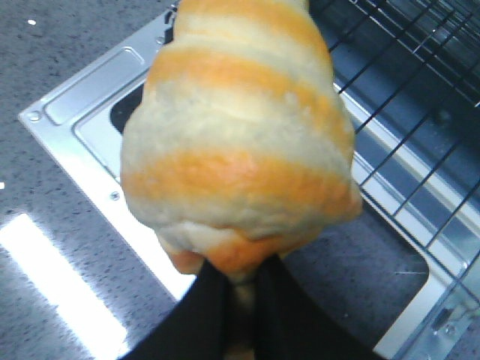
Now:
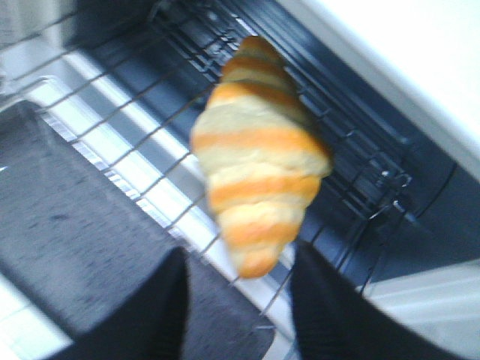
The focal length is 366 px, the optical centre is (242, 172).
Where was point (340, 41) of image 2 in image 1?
out of view
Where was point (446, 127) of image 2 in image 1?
out of view
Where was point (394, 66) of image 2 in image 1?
out of view
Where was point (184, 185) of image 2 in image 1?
hidden
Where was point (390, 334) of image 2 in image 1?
on the gripper
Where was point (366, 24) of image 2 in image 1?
out of view
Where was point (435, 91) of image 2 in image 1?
out of view
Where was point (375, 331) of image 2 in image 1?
on the gripper
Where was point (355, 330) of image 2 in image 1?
on the gripper
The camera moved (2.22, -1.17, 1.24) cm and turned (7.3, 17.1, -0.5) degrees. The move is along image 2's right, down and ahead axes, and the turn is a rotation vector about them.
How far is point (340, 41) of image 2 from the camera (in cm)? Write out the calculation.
Match in image 1: out of view, so can't triangulate
Depth ≈ 12.8 cm
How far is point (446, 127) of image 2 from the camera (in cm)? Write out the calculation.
Match in image 1: out of view, so can't triangulate
Depth ≈ 12.5 cm
